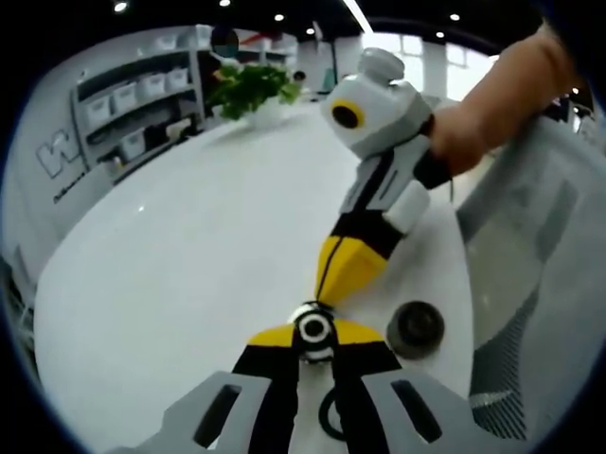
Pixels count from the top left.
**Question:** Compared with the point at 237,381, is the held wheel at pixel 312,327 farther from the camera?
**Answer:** yes

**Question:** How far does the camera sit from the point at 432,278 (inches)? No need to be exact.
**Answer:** 6

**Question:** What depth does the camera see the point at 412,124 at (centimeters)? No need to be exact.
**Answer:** 11

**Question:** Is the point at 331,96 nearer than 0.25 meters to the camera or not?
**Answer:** yes

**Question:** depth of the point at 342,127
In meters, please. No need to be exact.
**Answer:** 0.14

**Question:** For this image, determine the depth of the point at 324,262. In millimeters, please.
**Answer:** 141

